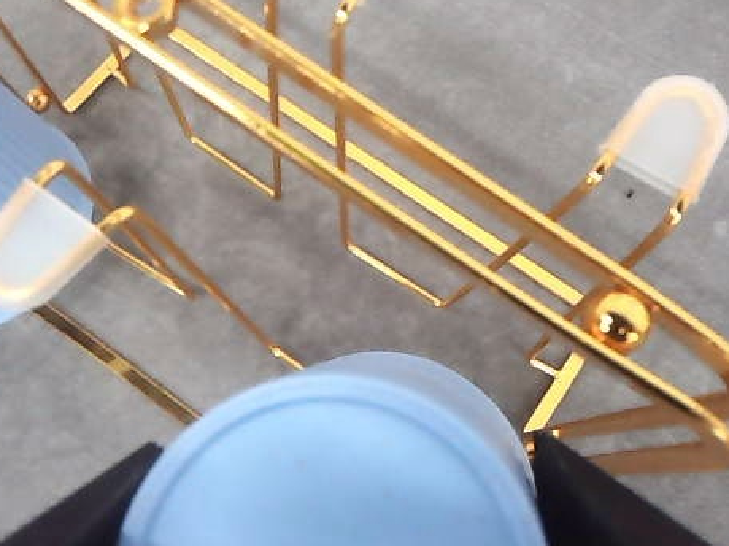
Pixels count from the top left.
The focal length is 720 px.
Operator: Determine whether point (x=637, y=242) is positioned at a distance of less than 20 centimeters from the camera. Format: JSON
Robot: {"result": false}
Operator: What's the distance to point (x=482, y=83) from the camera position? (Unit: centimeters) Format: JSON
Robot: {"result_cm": 30.7}
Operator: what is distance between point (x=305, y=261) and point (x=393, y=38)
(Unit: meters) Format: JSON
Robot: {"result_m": 0.106}
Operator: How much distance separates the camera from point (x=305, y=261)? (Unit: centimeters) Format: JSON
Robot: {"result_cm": 28.2}
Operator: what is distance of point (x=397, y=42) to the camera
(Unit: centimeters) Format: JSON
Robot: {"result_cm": 31.1}
